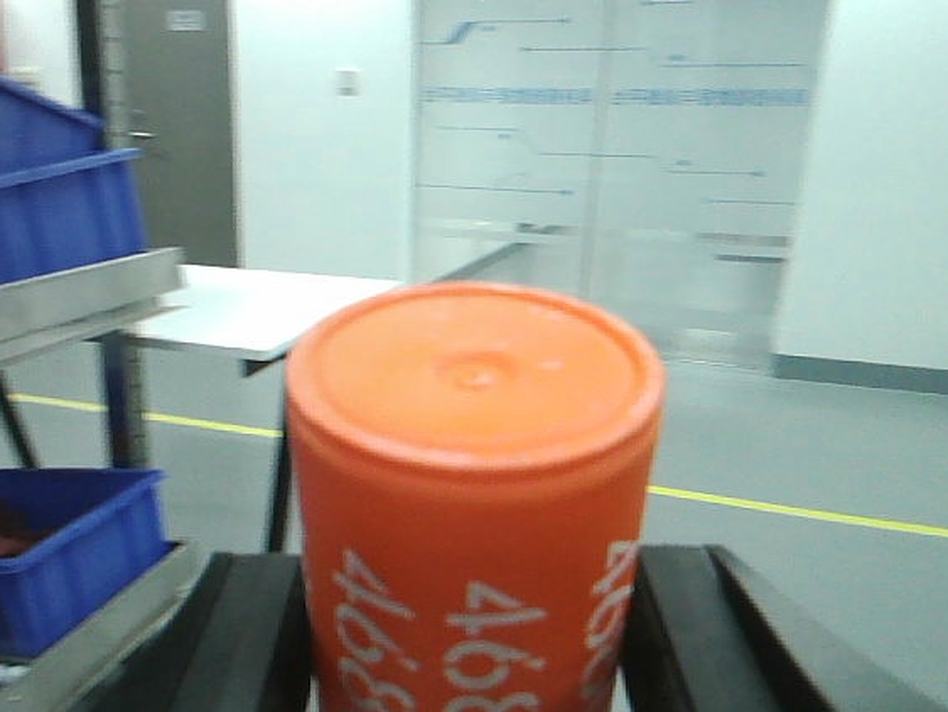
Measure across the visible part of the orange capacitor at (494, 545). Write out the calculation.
Real size ~ 3.7 cm
Edges: (302, 545), (638, 545)
Size in the image = 638 - 302 = 336 px
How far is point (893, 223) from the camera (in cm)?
380.1
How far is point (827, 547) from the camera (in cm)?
243.8
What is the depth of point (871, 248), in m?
3.833
